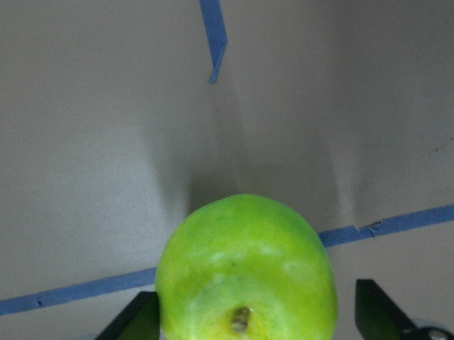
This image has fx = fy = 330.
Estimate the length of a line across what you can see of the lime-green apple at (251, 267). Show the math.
True size: about 7.0 cm
Opposite edges: (158, 267), (330, 267)
Apparent size = 330 - 158 = 172 px
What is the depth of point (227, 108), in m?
0.17
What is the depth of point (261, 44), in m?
0.17
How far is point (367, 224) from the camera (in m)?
0.19
